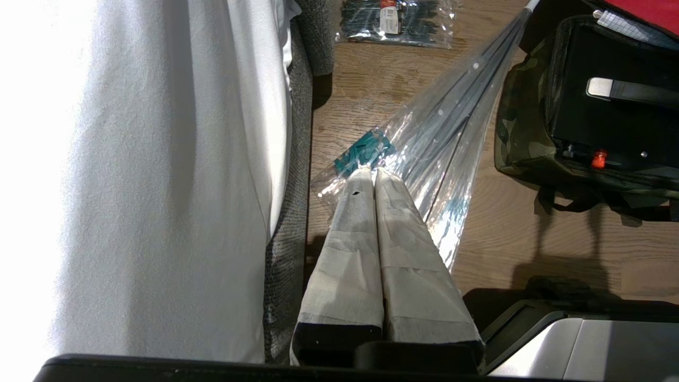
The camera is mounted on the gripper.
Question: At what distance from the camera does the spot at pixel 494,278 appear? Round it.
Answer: 63 cm

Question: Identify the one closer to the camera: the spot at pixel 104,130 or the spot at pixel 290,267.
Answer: the spot at pixel 104,130

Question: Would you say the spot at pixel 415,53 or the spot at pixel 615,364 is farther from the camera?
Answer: the spot at pixel 415,53

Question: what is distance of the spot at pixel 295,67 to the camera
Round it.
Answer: 36 cm

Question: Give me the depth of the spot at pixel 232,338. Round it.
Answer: 21 cm

